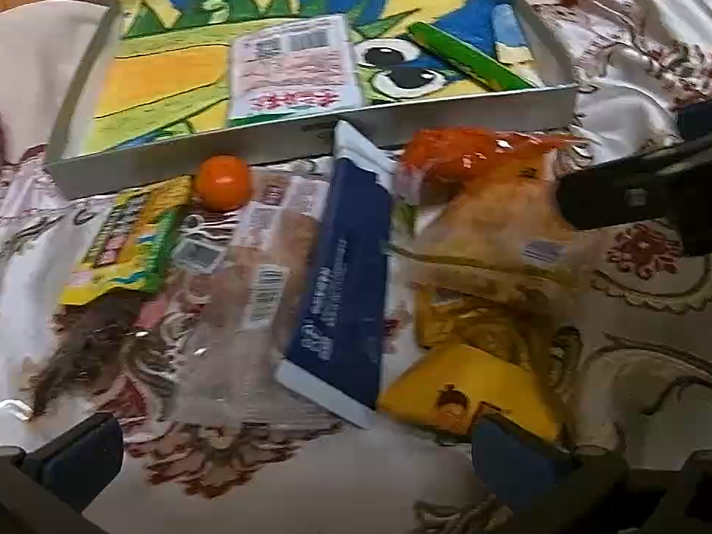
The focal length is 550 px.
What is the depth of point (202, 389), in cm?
20.4
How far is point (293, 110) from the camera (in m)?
0.356
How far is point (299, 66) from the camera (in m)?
0.388
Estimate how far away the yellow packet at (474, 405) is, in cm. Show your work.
Physical span: about 3.0 cm
Opposite edges: (463, 439), (491, 354)
Apparent span = sqrt((491 - 463)^2 + (439 - 354)^2) = 89 px
Depth = focal length * physical span / apparent span = 550 * 3.0 / 89 = 18.5 cm
